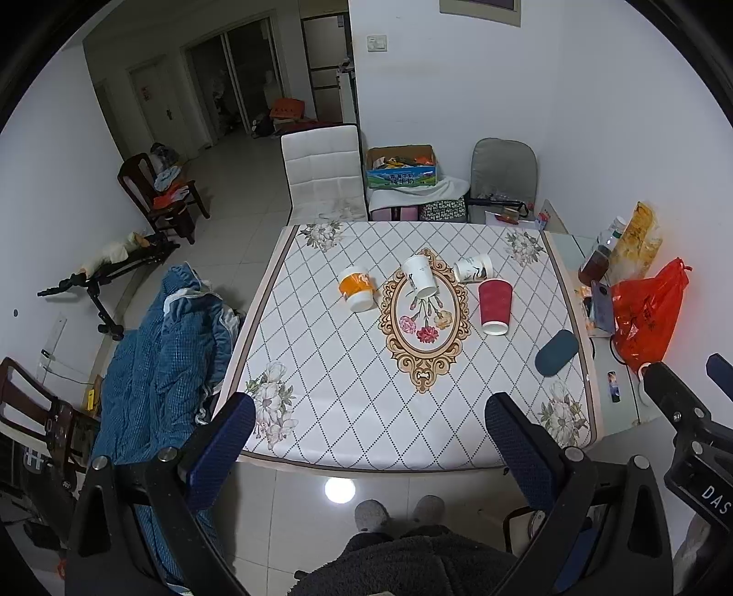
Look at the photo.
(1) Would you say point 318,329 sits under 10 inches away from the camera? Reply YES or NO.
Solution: NO
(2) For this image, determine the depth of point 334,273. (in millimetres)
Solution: approximately 762 millimetres
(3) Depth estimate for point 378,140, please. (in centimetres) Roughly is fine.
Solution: approximately 135 centimetres
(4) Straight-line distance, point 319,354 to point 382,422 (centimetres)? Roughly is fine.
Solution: approximately 21 centimetres
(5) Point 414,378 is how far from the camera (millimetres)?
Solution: approximately 577 millimetres
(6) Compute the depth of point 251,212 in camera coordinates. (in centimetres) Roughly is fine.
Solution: approximately 231 centimetres
